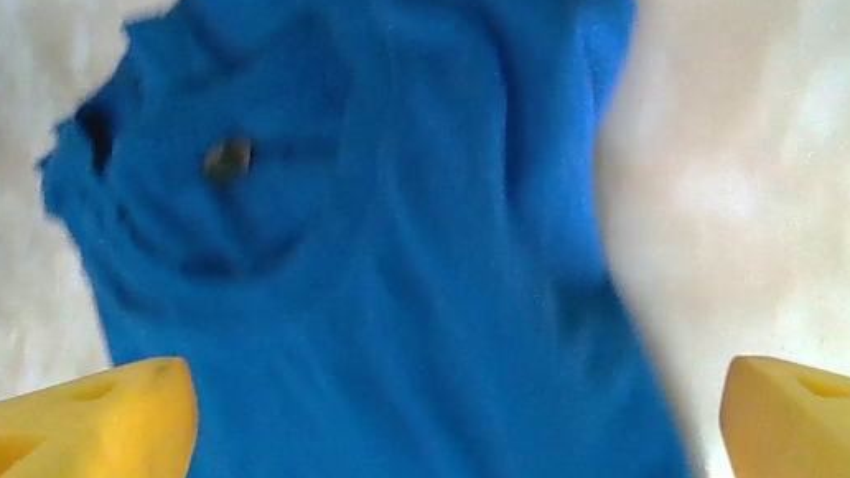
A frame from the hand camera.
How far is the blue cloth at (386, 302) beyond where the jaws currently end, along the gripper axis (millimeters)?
79
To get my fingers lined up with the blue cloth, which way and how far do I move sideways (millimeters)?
left: 20
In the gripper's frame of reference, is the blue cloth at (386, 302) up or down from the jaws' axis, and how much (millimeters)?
down: 49
